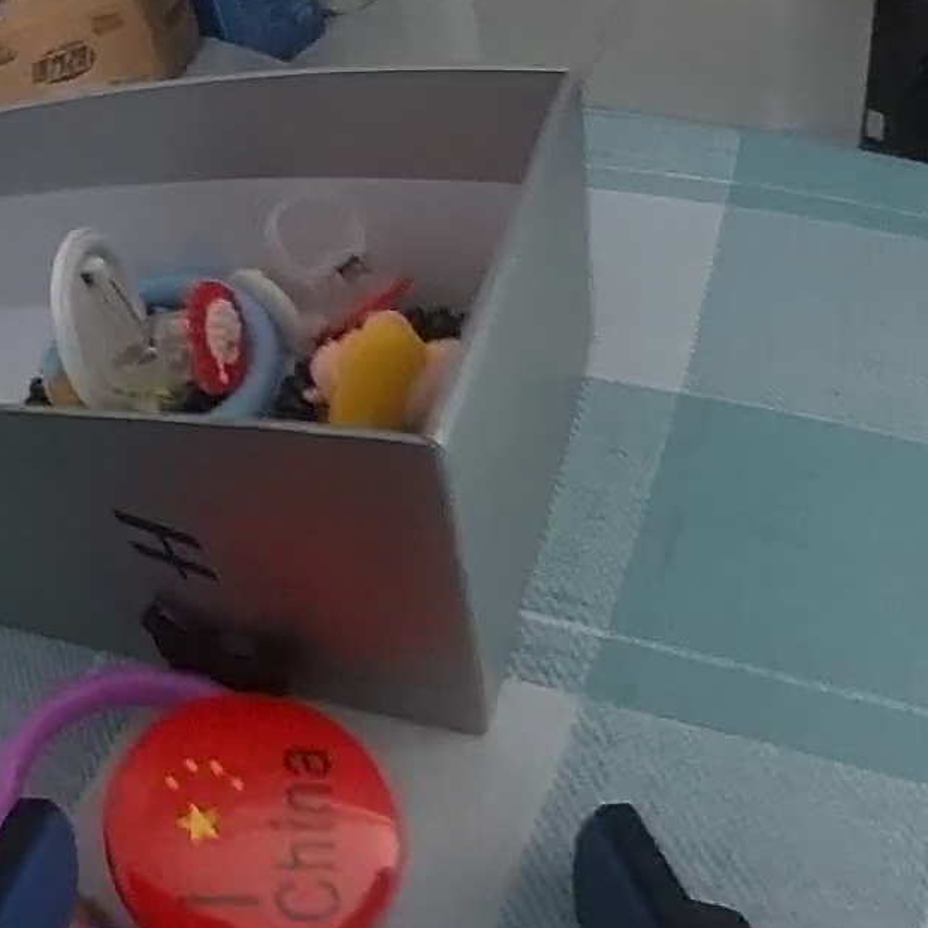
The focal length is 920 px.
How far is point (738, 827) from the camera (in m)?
0.120
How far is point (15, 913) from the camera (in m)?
0.091
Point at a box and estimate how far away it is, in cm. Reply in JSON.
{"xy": [85, 5], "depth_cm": 92.1}
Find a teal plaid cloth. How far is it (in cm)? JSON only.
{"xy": [907, 592], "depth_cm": 13.4}
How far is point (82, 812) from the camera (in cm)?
14.5
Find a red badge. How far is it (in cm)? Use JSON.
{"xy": [251, 821], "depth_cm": 12.2}
